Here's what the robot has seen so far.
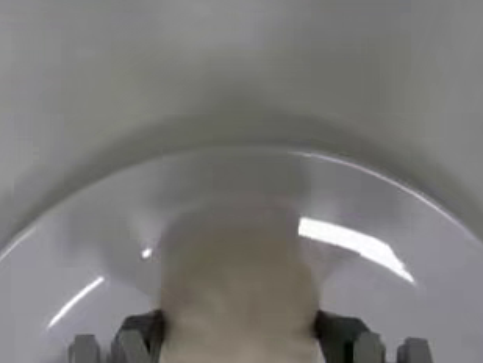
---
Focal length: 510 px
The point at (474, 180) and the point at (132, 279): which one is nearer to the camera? The point at (132, 279)
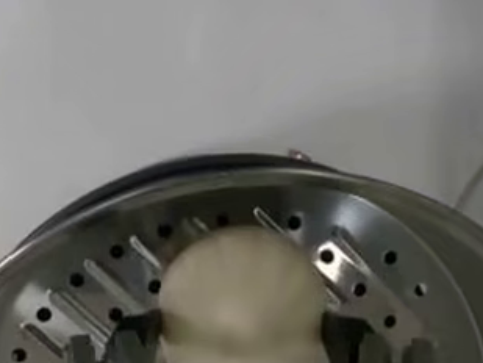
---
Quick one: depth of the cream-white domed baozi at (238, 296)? 22.9 cm
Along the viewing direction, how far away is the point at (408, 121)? 41.4 cm
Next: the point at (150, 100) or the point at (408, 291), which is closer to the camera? The point at (408, 291)
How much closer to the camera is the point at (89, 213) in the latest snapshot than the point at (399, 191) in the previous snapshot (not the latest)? 7.2 cm
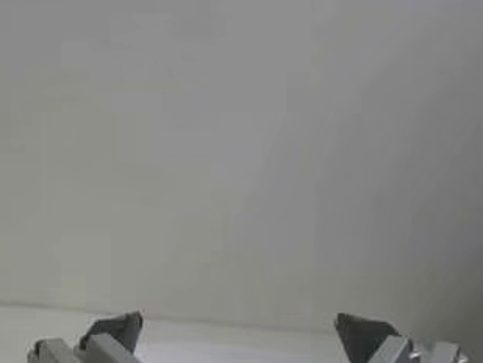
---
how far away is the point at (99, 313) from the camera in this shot 63.6 cm
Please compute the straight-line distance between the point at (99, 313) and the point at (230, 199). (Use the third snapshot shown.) 22.2 cm
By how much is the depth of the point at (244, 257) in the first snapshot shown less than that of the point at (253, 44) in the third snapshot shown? 41.9 cm
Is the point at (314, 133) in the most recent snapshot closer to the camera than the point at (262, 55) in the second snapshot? No
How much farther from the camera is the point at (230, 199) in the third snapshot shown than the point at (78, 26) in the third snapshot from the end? 41.3 cm
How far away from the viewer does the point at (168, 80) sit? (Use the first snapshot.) 25.4 cm
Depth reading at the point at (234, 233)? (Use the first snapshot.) 23.6 cm
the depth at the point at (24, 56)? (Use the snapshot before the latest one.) 36.0 cm
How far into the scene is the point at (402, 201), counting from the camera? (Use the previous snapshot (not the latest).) 18.6 cm
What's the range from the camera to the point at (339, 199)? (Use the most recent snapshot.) 67.8 cm
